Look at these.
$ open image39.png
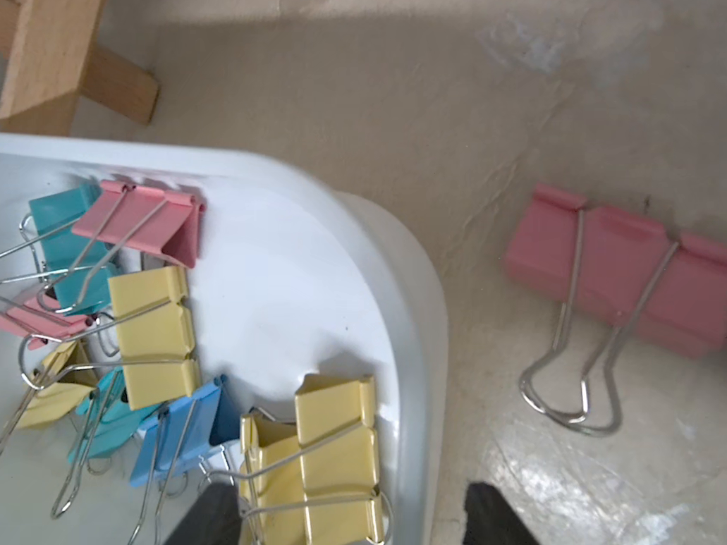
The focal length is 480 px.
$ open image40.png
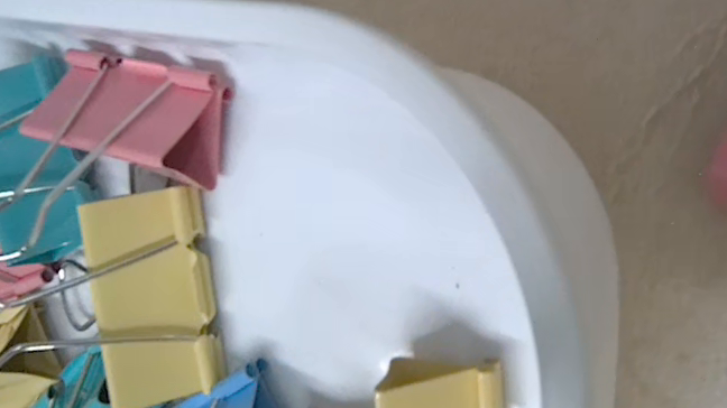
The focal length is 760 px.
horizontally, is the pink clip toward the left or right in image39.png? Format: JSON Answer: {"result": "left"}
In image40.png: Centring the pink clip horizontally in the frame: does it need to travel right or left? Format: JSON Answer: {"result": "right"}
